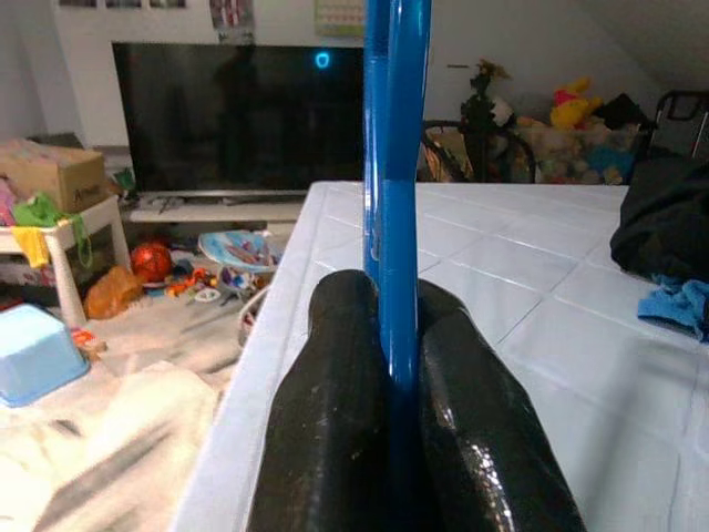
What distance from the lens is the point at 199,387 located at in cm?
133.5

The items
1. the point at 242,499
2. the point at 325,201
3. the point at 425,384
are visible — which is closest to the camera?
the point at 425,384

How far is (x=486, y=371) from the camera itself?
62 millimetres

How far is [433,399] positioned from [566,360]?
28.4 cm

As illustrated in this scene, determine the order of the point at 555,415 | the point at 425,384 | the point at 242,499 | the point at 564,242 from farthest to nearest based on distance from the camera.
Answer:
the point at 564,242 > the point at 555,415 > the point at 242,499 > the point at 425,384

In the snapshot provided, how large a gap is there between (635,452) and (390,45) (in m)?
0.25

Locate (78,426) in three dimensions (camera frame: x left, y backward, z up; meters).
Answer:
(0.755, -1.207, -0.435)

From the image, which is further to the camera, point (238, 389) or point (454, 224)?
point (454, 224)

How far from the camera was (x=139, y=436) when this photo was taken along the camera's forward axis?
1.16m

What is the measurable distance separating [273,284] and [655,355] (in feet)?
1.02

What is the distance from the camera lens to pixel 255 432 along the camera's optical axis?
0.786ft

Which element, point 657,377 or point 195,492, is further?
point 657,377

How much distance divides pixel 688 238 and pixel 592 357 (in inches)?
4.82

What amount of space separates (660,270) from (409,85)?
37.9cm

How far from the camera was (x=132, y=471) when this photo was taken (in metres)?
1.06

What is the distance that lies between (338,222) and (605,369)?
0.38 metres

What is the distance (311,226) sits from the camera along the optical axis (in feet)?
1.91

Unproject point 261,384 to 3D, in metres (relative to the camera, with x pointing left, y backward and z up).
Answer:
(0.059, -0.277, -0.073)

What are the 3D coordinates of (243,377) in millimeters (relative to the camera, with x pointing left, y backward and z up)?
(72, -284, -71)

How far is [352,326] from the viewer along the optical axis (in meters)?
0.07

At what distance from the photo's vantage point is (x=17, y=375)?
127.7 cm

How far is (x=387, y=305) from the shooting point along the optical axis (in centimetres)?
7.3
